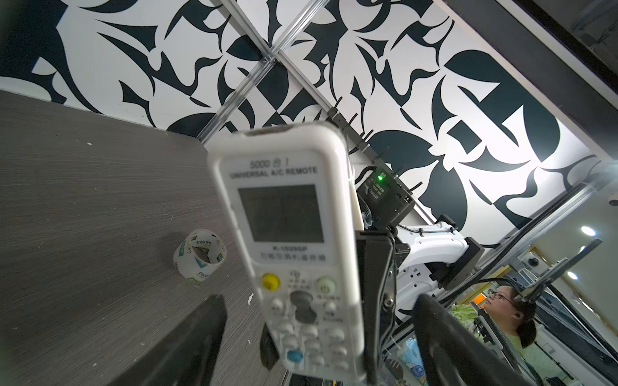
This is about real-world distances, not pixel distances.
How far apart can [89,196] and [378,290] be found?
49.9 cm

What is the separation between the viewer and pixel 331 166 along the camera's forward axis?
6.4cm

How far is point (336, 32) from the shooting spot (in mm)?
806

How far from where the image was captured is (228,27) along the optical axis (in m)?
0.65

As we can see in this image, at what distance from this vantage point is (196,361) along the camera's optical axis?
8.1 cm

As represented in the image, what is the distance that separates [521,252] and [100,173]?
1.11 meters

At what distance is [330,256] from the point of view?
0.259ft

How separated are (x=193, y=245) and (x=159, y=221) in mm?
83

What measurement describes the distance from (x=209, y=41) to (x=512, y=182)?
3.362 feet

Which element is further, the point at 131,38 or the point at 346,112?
the point at 346,112

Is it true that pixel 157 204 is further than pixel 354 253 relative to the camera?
Yes

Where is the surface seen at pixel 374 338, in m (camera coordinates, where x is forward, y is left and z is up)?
(0.109, -0.029, -0.073)

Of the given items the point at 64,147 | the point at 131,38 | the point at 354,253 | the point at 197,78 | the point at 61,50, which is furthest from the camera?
the point at 197,78

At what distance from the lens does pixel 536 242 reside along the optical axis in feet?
2.22

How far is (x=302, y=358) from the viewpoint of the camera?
11.1 cm

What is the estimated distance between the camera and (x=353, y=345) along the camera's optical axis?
9.9 centimetres

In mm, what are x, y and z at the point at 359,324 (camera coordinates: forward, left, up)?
(96, -19, -58)

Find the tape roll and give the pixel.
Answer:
[200, 253]
